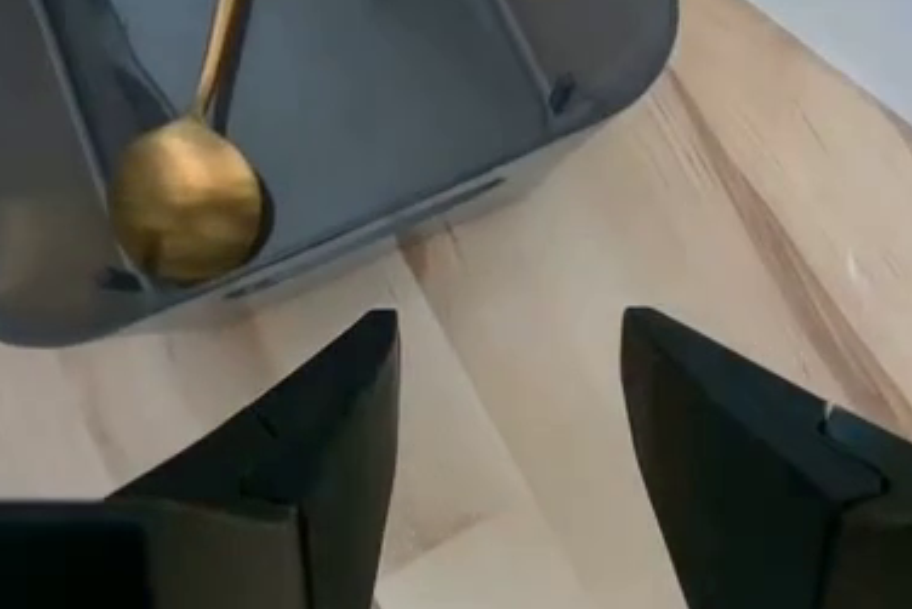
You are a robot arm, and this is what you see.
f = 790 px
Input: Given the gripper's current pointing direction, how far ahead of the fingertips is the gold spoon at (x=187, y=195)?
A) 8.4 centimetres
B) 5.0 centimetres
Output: A) 8.4 centimetres
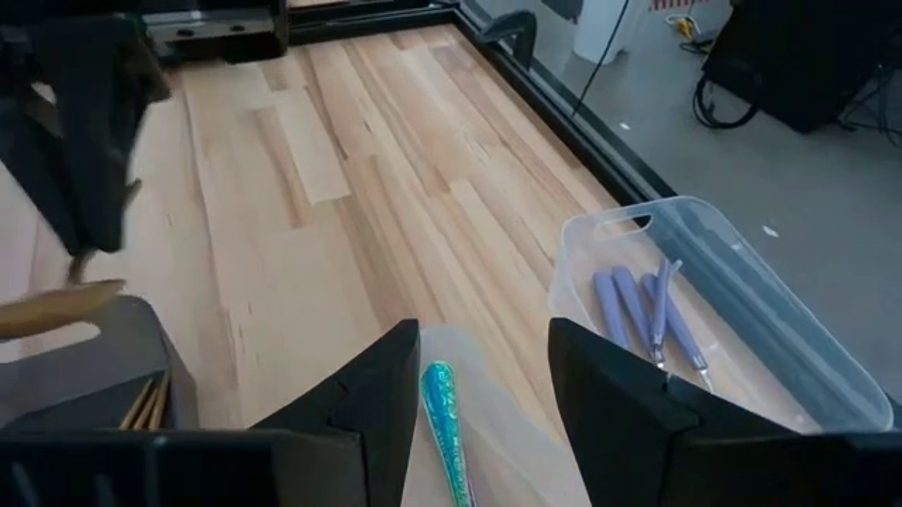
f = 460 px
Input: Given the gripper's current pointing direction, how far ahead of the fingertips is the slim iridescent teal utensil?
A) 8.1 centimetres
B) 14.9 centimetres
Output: B) 14.9 centimetres
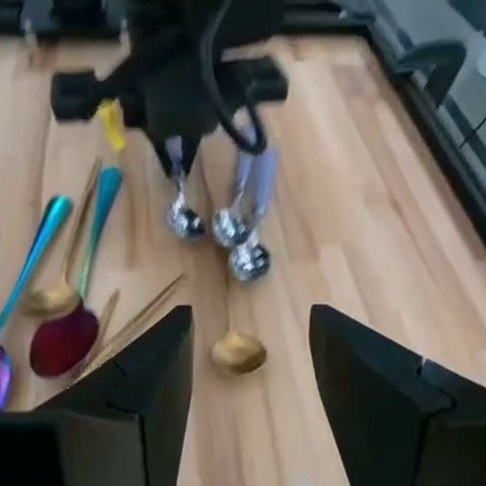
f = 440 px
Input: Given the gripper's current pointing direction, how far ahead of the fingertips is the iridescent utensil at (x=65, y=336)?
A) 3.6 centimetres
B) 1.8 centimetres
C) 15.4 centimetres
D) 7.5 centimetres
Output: C) 15.4 centimetres
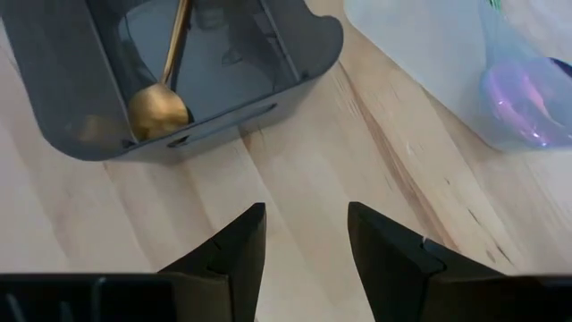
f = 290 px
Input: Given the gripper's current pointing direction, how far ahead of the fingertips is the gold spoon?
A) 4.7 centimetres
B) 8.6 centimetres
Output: B) 8.6 centimetres
